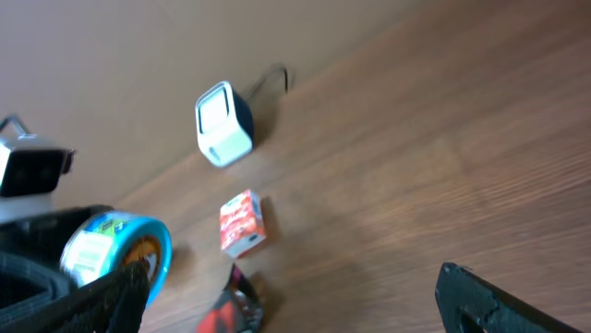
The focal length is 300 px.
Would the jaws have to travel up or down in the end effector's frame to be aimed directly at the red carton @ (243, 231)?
down

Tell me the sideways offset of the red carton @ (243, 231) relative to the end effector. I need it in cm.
left: 5.9 centimeters

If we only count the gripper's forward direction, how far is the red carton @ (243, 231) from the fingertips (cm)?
21.4 centimeters

